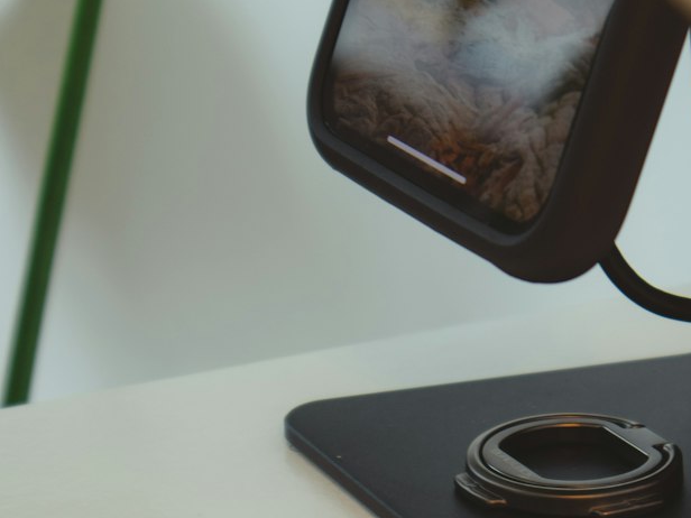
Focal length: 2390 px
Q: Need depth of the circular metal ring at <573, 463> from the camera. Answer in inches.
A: 19.7
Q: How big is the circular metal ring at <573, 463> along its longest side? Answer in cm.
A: 4.4
